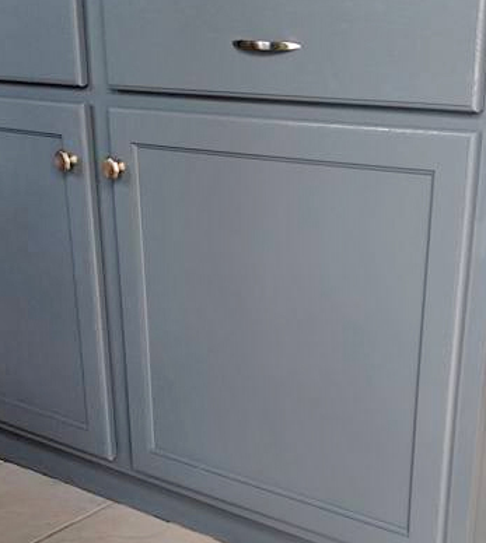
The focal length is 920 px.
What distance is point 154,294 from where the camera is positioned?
1.51 metres

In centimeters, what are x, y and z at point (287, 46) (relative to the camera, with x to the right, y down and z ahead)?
(6, -30, 124)

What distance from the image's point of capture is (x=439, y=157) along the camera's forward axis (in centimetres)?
117

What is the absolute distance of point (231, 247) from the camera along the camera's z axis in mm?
1401

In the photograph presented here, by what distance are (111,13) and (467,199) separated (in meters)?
0.61

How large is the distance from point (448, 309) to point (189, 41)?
53 centimetres

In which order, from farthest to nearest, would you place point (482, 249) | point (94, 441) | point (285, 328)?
point (94, 441) > point (285, 328) > point (482, 249)

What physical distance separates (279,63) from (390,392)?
488mm

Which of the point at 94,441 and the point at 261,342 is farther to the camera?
the point at 94,441

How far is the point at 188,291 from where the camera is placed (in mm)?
1474

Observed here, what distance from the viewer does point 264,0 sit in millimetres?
1240

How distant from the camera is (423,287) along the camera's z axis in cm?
124

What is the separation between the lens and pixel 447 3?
3.63 ft

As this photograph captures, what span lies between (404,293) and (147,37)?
0.53m

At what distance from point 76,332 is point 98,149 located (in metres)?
0.35

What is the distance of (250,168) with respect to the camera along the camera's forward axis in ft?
4.40

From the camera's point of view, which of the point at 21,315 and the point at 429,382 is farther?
the point at 21,315

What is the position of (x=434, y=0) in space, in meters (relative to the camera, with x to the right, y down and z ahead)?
(0.23, -0.33, 1.11)

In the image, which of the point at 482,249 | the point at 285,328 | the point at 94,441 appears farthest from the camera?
the point at 94,441

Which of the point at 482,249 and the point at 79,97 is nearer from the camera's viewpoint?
the point at 482,249

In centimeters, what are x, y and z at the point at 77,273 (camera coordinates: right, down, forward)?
(-29, 0, 159)

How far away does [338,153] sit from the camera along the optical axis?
1251 millimetres

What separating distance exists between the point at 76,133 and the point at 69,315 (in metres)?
0.34
